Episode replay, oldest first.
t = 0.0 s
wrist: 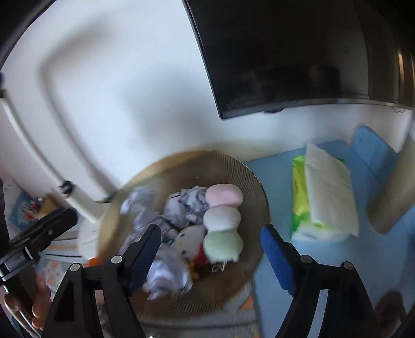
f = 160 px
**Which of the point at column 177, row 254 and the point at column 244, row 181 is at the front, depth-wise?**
the point at column 177, row 254

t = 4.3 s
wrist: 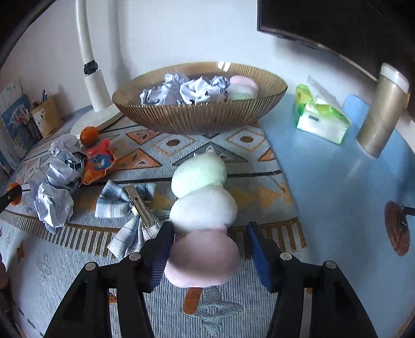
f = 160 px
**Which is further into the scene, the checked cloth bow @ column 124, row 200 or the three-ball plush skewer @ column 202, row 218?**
the checked cloth bow

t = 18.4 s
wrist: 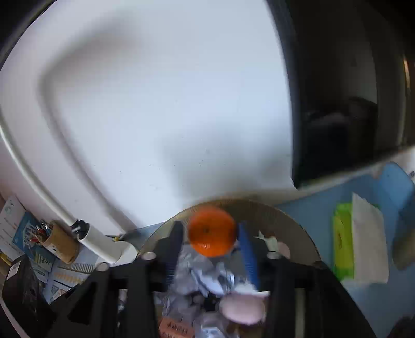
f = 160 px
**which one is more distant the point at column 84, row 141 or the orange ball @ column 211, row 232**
the point at column 84, row 141

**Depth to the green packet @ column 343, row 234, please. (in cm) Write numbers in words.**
sixteen centimetres

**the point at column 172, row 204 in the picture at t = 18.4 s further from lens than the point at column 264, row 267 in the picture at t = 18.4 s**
yep

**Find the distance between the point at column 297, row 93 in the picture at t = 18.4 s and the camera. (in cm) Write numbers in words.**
eight centimetres

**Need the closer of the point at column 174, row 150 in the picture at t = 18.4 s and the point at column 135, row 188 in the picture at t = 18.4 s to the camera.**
the point at column 174, row 150 in the picture at t = 18.4 s

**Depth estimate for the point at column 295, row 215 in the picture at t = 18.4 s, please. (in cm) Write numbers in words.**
twenty-seven centimetres

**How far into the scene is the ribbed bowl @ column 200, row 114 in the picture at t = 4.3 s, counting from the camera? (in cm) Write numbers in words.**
fourteen centimetres

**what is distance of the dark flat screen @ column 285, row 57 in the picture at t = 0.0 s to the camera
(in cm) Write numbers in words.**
eleven centimetres

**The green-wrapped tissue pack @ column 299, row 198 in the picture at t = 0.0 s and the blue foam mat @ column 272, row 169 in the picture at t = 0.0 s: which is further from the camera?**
the blue foam mat

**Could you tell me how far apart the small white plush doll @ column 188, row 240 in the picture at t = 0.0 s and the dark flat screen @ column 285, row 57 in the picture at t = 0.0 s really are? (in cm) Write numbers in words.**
twenty-four centimetres

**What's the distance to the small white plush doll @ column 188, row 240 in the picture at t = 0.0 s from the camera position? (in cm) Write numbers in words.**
twenty centimetres

